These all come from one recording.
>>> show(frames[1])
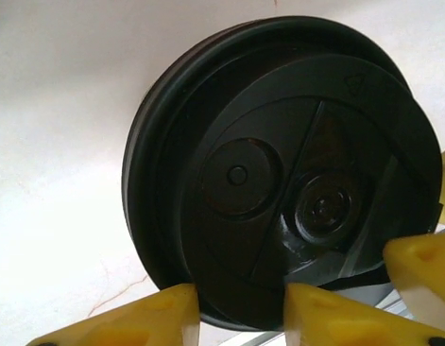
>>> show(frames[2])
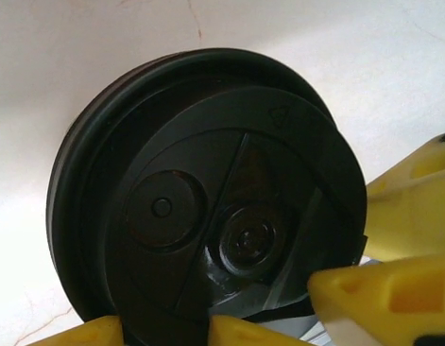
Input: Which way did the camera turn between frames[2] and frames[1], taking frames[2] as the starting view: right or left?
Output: left
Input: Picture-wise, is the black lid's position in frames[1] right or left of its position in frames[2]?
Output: right
